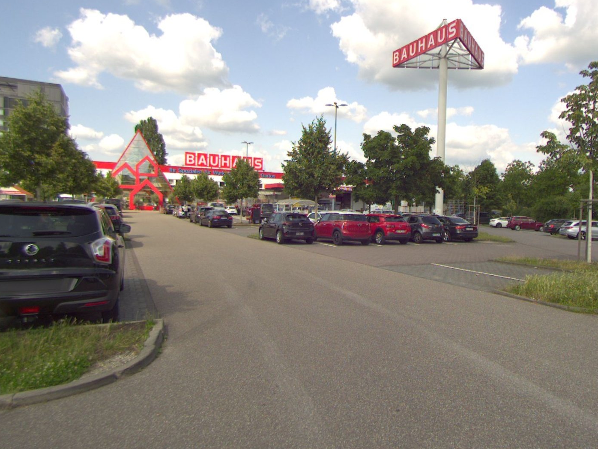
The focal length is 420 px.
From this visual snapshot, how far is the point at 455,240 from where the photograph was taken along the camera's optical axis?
21.9 metres

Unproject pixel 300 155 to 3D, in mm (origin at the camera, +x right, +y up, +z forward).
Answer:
(108, 3720, 23806)

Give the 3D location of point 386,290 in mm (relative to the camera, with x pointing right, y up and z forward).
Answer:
(1642, -1183, 7823)

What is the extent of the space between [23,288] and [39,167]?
15883mm

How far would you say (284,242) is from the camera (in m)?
18.8

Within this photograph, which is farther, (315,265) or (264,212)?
(264,212)

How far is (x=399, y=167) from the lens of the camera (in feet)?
80.1

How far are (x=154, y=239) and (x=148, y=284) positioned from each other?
1124 centimetres

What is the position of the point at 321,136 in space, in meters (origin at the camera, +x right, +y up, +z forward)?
(1.36, 4.86, 24.16)

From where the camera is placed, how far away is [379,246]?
57.4 ft

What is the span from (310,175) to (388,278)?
15.2m

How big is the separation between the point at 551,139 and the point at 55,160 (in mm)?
19174

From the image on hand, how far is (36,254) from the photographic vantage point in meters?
5.06

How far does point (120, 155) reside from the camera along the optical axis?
8187cm

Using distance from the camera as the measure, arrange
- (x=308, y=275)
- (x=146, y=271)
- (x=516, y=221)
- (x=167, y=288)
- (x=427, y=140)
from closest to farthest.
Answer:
(x=167, y=288) < (x=308, y=275) < (x=146, y=271) < (x=427, y=140) < (x=516, y=221)

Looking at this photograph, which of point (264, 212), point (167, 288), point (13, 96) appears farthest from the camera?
point (264, 212)

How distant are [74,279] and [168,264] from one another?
6.02m

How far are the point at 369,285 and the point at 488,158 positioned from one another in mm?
66004

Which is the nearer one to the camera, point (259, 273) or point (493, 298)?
point (493, 298)

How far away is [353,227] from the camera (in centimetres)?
1943

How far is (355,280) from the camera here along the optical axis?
881 cm

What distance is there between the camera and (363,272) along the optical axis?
32.5ft

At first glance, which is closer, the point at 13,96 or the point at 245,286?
the point at 245,286
